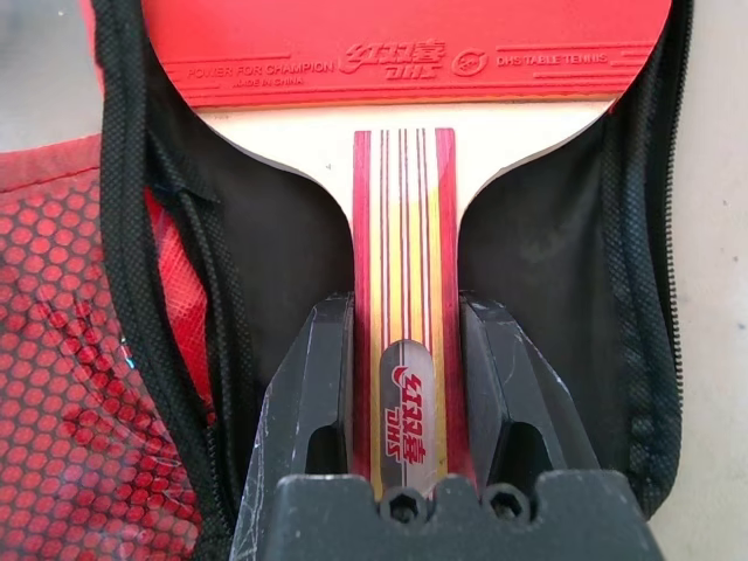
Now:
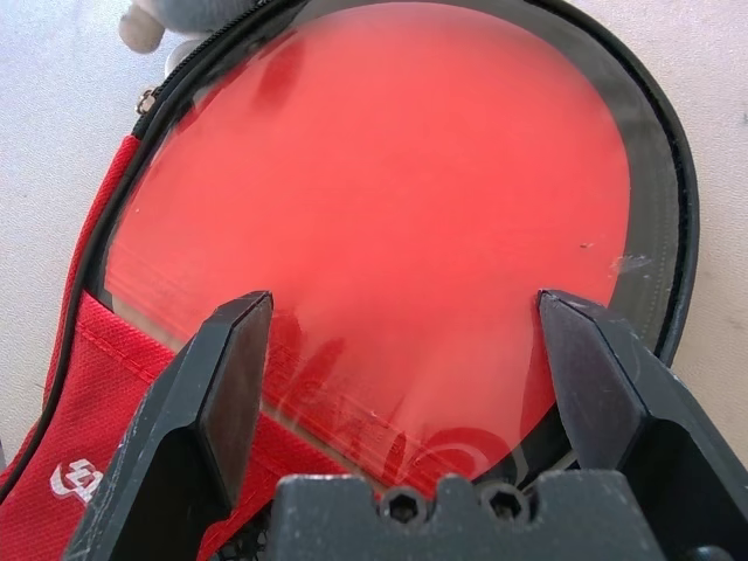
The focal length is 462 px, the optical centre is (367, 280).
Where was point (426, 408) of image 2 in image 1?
hidden
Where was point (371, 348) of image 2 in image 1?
hidden
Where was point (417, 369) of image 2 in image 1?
hidden
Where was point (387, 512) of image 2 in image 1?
on the gripper
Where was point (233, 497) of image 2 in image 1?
on the gripper
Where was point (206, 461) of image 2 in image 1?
on the gripper
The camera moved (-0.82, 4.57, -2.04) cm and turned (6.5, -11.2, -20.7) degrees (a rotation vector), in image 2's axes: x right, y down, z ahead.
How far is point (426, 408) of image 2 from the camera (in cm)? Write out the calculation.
In image 1: hidden, so can't triangulate
Estimated depth ~ 12.4 cm
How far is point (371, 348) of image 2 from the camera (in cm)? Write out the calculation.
In image 1: hidden, so can't triangulate
Estimated depth ~ 13.0 cm
